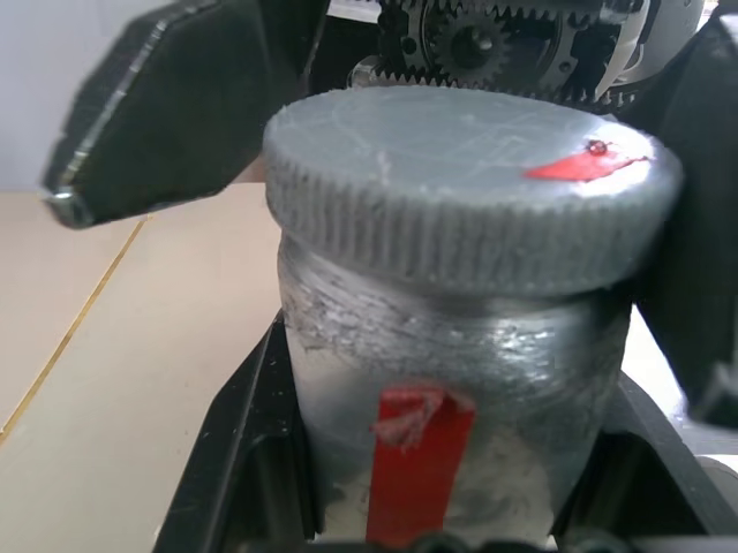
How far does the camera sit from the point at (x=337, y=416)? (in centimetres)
5.7 centimetres
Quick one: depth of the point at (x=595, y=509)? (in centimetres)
6.4 centimetres
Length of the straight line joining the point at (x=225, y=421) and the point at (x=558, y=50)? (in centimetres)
8.5 centimetres
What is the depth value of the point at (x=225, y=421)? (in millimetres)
61 millimetres
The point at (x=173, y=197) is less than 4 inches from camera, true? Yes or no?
yes
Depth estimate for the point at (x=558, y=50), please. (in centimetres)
8.3 centimetres
